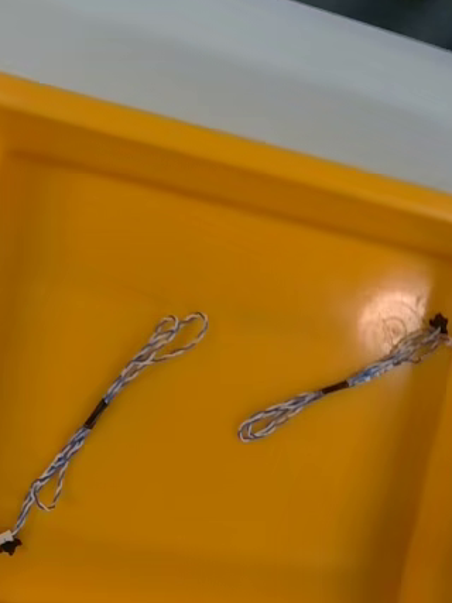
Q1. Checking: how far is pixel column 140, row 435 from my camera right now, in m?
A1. 0.337

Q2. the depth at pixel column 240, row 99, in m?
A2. 0.357

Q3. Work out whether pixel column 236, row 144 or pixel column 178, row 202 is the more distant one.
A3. pixel column 178, row 202

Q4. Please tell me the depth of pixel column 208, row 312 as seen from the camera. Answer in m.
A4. 0.346

